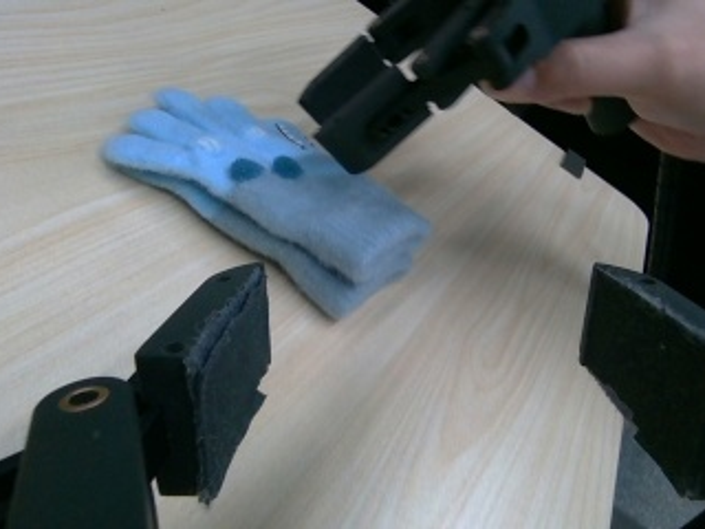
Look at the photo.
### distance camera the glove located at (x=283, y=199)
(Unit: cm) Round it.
19 cm.

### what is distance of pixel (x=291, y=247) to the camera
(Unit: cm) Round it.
19 cm.

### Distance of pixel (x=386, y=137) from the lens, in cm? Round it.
18 cm.

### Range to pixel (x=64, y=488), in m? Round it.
0.05 m.

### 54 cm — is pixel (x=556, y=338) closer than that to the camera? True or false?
True.

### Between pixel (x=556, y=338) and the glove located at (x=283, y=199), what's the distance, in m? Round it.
0.16 m.

